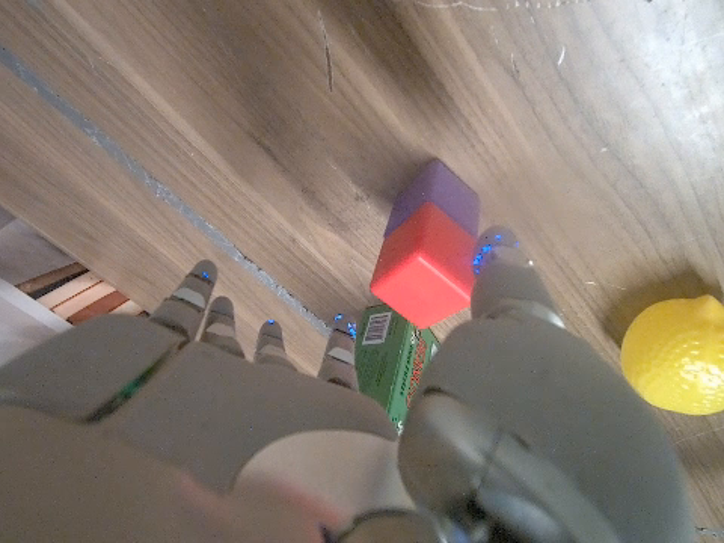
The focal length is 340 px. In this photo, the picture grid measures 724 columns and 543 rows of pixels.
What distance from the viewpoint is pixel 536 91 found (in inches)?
7.12

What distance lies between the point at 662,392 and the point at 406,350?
6.23 inches

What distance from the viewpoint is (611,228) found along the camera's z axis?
0.716 ft

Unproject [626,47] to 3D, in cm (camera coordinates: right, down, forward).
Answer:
(11.5, -9.0, 16.3)

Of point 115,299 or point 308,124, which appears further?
point 115,299

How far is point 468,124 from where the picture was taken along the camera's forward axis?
7.80 inches

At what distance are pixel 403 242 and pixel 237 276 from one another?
23.5cm

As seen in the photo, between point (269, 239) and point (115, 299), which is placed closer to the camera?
point (269, 239)

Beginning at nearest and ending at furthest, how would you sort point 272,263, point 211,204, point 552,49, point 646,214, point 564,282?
1. point 552,49
2. point 646,214
3. point 564,282
4. point 211,204
5. point 272,263

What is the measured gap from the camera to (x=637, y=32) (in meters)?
0.159

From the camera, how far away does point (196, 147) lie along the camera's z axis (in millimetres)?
255

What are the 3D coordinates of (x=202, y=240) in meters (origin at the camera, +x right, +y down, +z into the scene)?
(-0.162, -0.028, 0.329)

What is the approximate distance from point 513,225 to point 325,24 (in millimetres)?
159

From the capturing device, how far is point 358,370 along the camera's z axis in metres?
0.279

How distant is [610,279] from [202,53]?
29.7 centimetres

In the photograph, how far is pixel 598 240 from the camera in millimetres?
226

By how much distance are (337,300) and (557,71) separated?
232 mm

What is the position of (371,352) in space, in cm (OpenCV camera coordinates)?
(0.7, 6.4, 28.5)

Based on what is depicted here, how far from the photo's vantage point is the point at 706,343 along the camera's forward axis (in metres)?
0.204

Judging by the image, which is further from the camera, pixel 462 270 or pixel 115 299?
pixel 115 299

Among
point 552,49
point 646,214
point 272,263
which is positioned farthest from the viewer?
point 272,263

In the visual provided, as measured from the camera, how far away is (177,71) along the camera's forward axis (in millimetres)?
218

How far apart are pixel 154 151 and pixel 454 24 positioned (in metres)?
0.239
